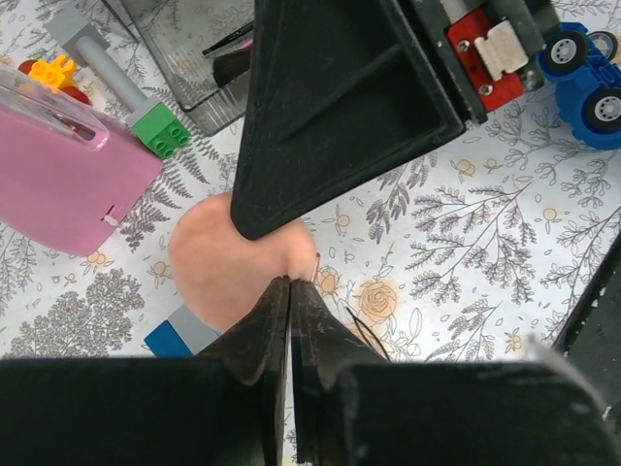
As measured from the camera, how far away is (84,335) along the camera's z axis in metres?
0.325

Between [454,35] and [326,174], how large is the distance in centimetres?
4.8

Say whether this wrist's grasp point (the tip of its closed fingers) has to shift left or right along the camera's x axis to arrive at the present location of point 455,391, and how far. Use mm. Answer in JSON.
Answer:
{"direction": "right", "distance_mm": 17}

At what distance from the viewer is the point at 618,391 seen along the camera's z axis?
274mm

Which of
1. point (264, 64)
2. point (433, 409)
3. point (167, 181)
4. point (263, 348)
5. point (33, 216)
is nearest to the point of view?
point (433, 409)

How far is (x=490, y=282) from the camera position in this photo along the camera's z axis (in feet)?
0.979

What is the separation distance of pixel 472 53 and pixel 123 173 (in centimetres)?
28.2

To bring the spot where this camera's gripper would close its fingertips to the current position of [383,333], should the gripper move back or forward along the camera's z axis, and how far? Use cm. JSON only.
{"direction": "forward", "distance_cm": 15.1}

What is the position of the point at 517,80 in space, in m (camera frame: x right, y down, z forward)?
(0.044, -0.033, 0.090)

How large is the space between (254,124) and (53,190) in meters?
0.209

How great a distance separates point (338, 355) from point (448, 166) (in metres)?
0.269

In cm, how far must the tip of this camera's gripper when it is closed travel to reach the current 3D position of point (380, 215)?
18.1

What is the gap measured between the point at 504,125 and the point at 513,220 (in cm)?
7.4

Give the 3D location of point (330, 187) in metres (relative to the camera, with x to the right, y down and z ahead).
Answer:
(0.006, -0.013, 0.121)

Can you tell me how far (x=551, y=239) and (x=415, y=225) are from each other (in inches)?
3.75

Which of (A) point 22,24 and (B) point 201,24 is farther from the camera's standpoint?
(A) point 22,24

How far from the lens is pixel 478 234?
0.306 meters

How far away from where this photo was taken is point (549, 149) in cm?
31.2

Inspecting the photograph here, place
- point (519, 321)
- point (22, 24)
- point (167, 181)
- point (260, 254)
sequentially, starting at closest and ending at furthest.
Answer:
point (260, 254), point (519, 321), point (167, 181), point (22, 24)

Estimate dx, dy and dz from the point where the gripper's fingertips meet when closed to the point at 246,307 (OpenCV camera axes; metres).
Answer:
(-0.018, 0.007, 0.003)

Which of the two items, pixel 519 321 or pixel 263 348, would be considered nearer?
pixel 263 348

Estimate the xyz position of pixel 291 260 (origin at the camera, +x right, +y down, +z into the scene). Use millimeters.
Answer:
(-7, 9, 143)

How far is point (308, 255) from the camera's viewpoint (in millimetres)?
145

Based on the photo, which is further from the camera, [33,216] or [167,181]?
[167,181]

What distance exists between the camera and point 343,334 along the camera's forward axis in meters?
0.092

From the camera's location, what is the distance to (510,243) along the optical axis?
302 millimetres

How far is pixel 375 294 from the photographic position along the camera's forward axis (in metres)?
0.306
